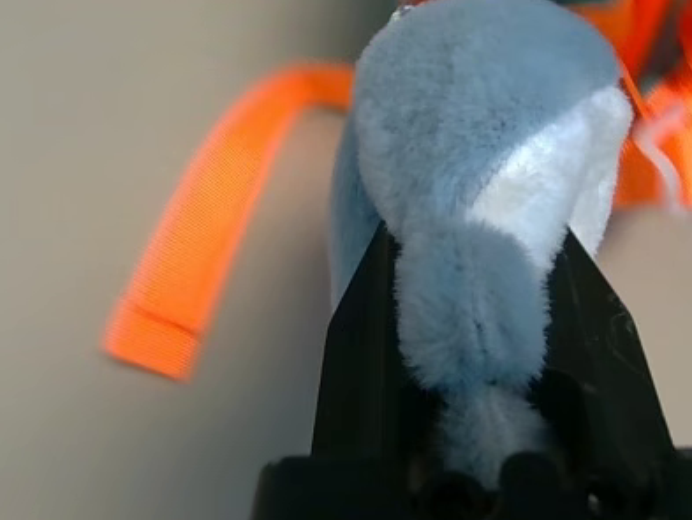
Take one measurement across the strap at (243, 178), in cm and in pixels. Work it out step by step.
Real size ≈ 13.0 cm
Opposite edges: (133, 363), (311, 65)
Apparent size = sqrt((311 - 133)^2 + (363 - 65)^2) = 347 px
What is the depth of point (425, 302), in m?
0.084
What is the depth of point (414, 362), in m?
0.081
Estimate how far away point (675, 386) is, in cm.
23.9
